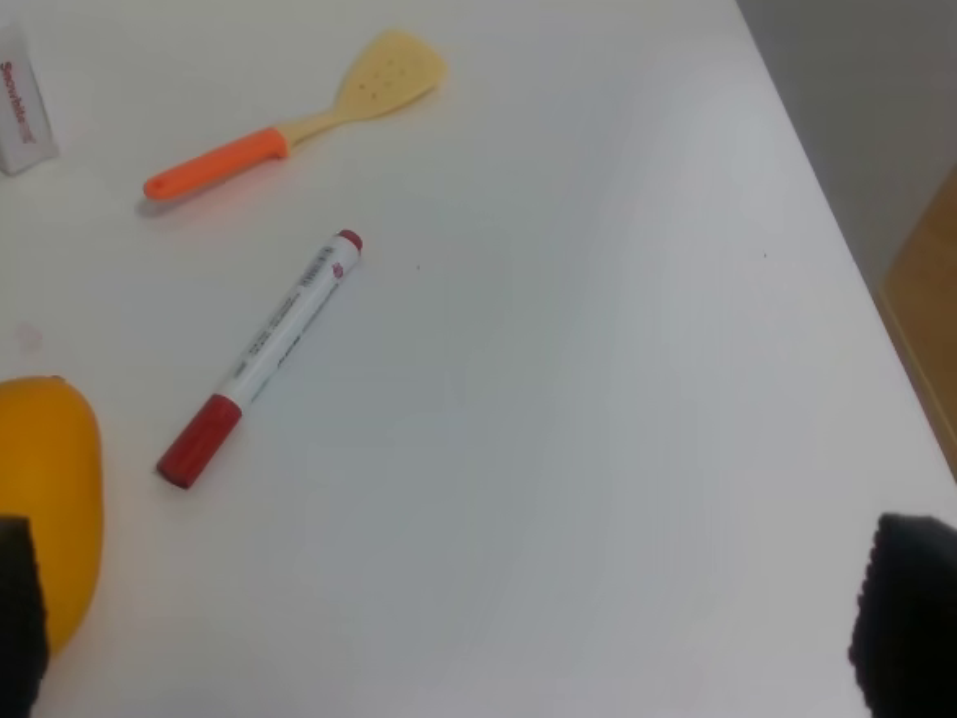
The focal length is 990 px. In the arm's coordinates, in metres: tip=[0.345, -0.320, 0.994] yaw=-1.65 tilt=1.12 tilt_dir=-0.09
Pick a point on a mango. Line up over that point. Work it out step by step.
Mango: at (2, 488)
Going straight down, the gripper lands: below the image
Offset right in the image ≈ -0.137 m
Offset up in the image ≈ 0.129 m
Image right, in the arm's axes = (cos(yaw), sin(yaw)) = (cos(-1.65), sin(-1.65)) = (-0.079, -0.997)
Image up, in the arm's axes = (-sin(yaw), cos(yaw)) = (0.997, -0.079)
Move = offset right × image right + offset up × image up = -0.137 × (-0.079, -0.997) + 0.129 × (0.997, -0.079) = (0.139, 0.126) m
Target = tip + move = (0.345, -0.320) + (0.139, 0.126) = (0.484, -0.194) m
Length of the move = √(0.139² + 0.126²) = 0.188 m
Lined up to begin with (within 0.02 m)? 0.188 ≥ 0.02, so no
